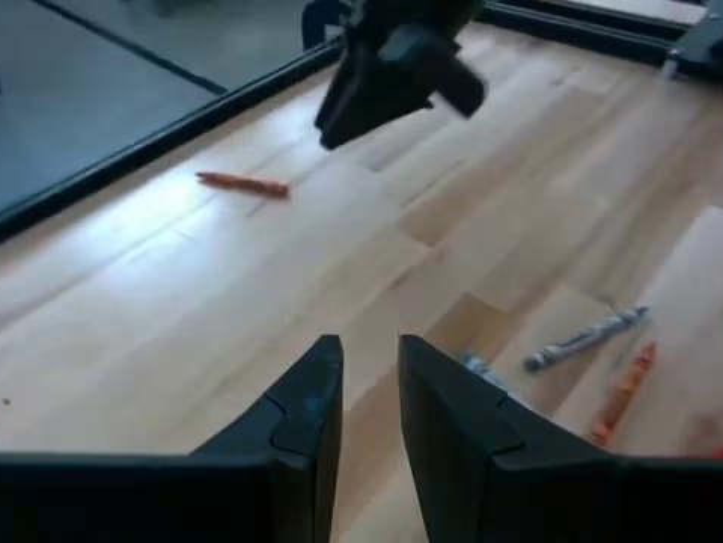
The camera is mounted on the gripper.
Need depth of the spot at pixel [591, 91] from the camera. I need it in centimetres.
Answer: around 51.8 centimetres
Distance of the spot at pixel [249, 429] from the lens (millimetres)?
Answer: around 63 millimetres
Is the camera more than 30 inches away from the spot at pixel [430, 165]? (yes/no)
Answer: no
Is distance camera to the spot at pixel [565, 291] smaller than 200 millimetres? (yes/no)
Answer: no
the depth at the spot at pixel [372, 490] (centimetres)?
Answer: around 25.2 centimetres
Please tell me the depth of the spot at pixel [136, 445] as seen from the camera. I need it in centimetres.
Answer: around 27.1 centimetres
